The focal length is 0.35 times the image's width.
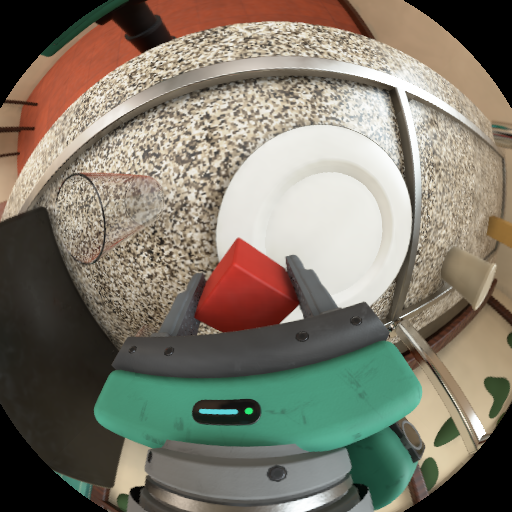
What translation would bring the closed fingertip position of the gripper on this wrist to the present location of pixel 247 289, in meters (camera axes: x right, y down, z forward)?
(0.004, 0.003, -0.053)

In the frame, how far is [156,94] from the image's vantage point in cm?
11.7

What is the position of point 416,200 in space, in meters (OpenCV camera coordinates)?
(0.235, -0.081, 0.176)

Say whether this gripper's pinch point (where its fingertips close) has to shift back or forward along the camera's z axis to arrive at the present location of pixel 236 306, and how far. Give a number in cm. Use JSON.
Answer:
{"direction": "back", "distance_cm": 4.8}

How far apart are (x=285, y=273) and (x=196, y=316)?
0.074m

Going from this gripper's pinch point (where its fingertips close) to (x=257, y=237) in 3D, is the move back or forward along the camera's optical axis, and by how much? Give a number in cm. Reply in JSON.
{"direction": "forward", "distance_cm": 4.6}

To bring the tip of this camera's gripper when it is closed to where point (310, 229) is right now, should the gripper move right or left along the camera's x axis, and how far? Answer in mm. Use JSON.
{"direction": "right", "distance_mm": 74}

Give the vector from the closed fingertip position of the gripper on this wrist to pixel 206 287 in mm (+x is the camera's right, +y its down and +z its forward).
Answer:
(-28, 8, -23)

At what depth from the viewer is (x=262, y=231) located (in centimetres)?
19.9

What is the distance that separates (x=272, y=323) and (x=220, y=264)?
0.187 feet

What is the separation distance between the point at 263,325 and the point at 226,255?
0.186 ft

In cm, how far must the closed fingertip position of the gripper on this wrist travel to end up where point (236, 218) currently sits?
6.5

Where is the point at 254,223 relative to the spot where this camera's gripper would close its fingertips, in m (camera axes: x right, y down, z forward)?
(0.007, -0.051, 0.037)

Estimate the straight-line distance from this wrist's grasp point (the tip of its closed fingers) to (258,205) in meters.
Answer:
0.075

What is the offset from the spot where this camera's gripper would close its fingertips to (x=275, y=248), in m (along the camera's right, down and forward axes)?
(0.032, -0.025, 0.059)

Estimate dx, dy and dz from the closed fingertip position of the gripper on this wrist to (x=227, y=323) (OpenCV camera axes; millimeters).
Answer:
(-10, 28, -43)

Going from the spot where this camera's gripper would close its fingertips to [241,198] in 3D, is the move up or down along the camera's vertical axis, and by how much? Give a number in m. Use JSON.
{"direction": "up", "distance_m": 0.075}

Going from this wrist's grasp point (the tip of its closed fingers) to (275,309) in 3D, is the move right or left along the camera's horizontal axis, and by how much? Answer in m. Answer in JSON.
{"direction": "right", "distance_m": 0.021}

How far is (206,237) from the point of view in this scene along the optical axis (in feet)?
0.679

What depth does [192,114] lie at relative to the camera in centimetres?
14.8
